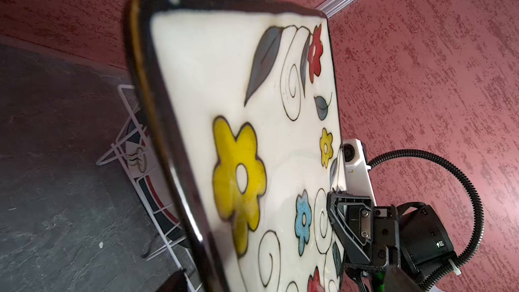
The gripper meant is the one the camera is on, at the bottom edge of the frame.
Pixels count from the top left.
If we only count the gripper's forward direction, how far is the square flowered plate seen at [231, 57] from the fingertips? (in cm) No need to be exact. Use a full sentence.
The forward distance from the fingertips along the approach axis to the square flowered plate seen at [231, 57] is 3 cm.

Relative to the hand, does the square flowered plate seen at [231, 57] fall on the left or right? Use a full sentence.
Relative to the end effector, the square flowered plate seen at [231, 57] falls on the left.

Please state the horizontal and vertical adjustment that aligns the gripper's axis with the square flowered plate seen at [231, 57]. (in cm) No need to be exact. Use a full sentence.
To line the gripper up with the square flowered plate seen at [231, 57] in its own frame, it should move 2 cm to the left and 7 cm up.

